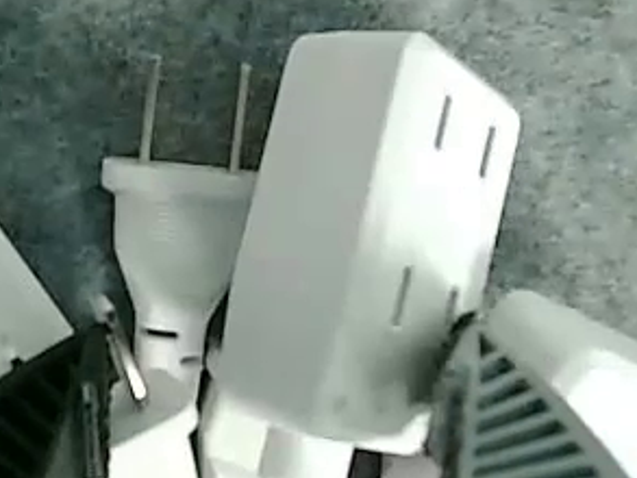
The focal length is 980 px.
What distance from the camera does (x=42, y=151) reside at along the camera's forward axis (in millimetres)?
163

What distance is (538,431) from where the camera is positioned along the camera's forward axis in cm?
10.8

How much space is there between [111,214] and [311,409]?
0.170ft

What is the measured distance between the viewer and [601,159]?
16.4 centimetres

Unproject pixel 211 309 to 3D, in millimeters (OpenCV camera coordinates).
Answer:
(-17, 11, 157)

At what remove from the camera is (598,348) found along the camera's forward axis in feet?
0.450

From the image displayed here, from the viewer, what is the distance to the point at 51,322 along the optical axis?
15.5 cm

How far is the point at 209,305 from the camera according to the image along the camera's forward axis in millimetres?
157

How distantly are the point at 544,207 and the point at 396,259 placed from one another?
37mm

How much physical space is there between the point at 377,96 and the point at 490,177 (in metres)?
0.024

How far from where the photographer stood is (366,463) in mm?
167

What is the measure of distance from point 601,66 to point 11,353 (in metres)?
0.104

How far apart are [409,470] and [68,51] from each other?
8.8cm

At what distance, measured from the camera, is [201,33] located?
16.1cm

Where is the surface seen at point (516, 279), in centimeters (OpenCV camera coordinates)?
(3.1, 0.6, 16.5)

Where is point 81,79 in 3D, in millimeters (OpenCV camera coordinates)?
(-40, -27, 162)

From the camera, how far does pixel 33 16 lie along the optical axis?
0.527ft

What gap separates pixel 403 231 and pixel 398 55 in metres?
0.024
